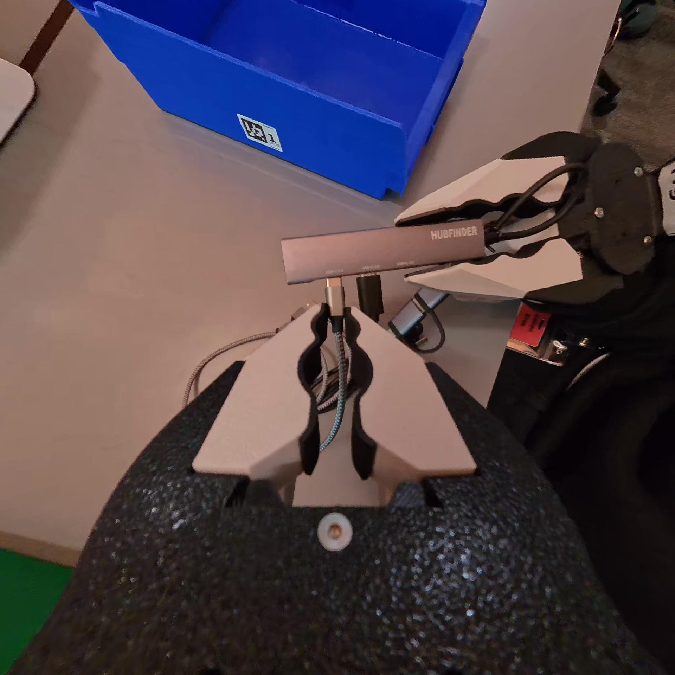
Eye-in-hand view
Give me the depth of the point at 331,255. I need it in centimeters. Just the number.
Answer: 14.0
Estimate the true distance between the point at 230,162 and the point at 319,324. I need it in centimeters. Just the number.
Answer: 27.9
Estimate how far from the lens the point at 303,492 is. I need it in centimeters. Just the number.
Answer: 26.1
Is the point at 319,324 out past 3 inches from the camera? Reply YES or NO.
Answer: YES
